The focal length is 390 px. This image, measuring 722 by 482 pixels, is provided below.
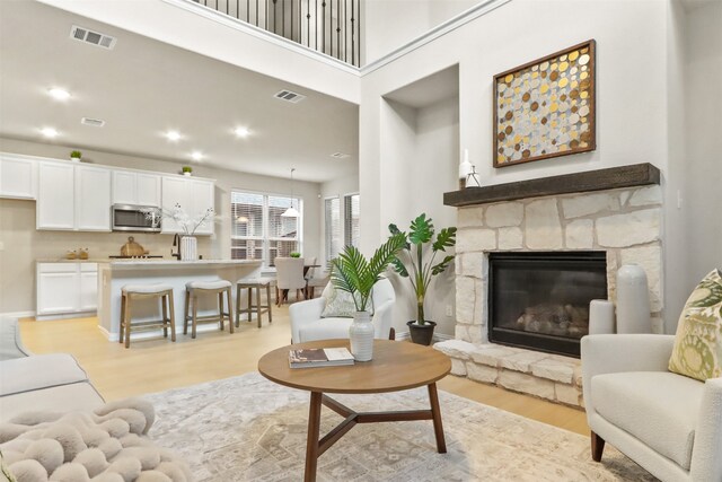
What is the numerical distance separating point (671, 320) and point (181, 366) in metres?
3.77

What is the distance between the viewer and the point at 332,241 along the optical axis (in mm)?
9523

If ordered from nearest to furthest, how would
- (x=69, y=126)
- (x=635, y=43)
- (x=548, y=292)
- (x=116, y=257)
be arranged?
1. (x=635, y=43)
2. (x=548, y=292)
3. (x=69, y=126)
4. (x=116, y=257)

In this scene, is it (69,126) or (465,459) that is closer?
(465,459)

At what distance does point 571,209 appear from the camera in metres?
2.82

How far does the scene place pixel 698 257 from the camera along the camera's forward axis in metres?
2.67

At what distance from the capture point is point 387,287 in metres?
3.47

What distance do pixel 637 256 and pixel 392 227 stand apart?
229 cm

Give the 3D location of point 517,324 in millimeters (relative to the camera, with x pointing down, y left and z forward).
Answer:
(698, -1306, 3275)

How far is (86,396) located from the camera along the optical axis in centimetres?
144

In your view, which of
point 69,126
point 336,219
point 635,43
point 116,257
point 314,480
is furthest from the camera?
point 336,219

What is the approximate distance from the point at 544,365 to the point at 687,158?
5.73 feet

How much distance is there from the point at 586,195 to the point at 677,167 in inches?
22.1

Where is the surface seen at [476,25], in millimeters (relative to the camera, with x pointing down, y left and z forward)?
(-1939, -1041, 3525)

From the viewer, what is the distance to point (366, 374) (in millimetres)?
1727

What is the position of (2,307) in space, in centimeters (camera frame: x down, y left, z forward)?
(101, 543, 593)

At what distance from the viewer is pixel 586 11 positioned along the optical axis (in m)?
2.84

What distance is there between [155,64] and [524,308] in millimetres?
3986

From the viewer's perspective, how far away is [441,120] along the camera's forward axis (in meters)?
4.38

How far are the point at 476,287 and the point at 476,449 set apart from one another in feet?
5.34

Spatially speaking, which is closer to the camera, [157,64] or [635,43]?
[635,43]

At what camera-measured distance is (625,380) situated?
5.35 ft

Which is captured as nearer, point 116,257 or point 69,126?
point 69,126
